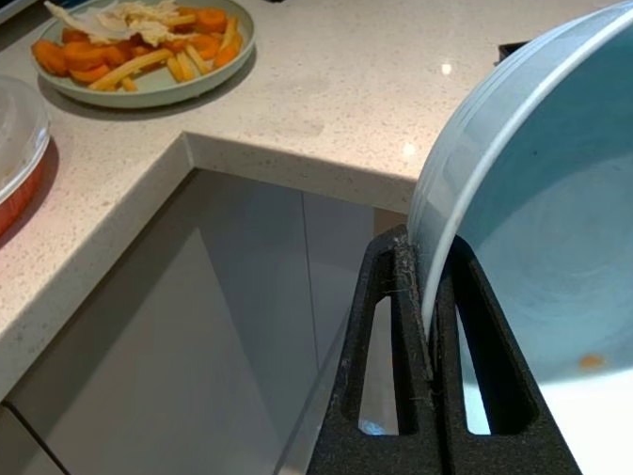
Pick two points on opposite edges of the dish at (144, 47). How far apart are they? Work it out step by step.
True span ≈ 18.8 cm
Edges: (35, 65), (253, 31)
Apparent span = sqrt((253 - 35)^2 + (65 - 31)^2) = 221 px
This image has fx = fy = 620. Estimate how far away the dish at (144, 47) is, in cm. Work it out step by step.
Distance from the camera = focal length * true span / apparent span = 620 * 18.8 / 221 = 52.7 cm
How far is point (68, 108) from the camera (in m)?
0.513
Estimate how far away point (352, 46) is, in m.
0.596
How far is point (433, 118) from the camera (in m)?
0.517
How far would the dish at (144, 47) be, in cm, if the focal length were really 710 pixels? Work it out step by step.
Distance from the camera = focal length * true span / apparent span = 710 * 18.8 / 221 = 60.4 cm
